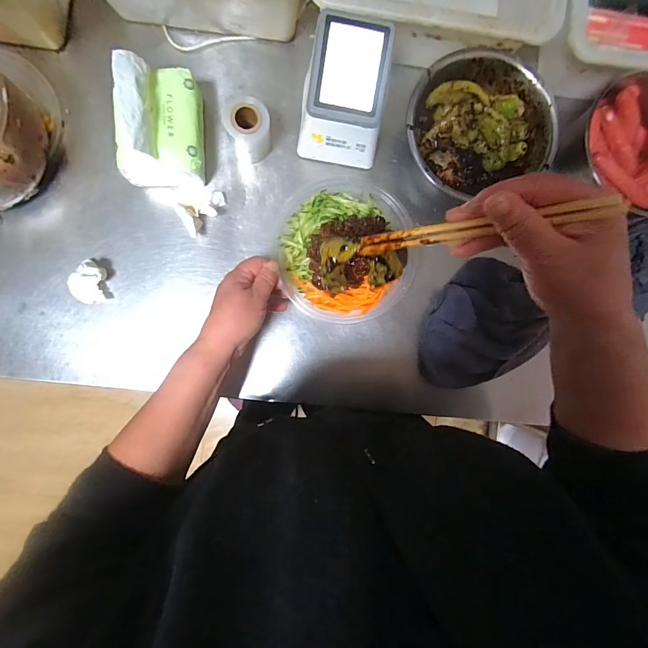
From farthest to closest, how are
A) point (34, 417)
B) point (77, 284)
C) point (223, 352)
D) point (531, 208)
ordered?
point (34, 417) → point (77, 284) → point (223, 352) → point (531, 208)

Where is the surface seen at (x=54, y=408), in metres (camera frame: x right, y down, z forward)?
(-0.842, 0.264, 1.165)

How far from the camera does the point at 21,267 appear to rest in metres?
0.474

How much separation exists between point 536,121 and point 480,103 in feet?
0.243

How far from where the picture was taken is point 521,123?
0.465 m

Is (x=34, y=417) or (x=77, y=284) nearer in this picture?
(x=77, y=284)

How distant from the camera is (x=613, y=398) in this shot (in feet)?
0.864

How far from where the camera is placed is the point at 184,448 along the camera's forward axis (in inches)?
13.38

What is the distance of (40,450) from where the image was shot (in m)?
1.159

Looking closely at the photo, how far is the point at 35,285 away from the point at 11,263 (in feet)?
0.150

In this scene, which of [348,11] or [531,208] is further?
[348,11]

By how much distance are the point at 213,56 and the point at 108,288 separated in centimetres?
32.9

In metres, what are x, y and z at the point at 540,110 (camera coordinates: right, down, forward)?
(0.268, -0.263, 0.452)

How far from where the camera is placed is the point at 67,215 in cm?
46.8

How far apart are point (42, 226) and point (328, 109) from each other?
38.3 cm

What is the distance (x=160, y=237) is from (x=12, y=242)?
0.189 meters

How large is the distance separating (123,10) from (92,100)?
0.111 meters

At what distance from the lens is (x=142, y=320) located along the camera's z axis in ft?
1.574

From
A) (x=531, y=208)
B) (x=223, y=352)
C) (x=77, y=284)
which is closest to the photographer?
(x=531, y=208)

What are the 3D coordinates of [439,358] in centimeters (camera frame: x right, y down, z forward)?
(15.3, 4.5, 48.7)

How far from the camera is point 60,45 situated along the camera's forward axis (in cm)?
46.1

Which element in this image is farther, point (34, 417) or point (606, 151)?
point (34, 417)

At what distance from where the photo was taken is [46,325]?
18.37 inches
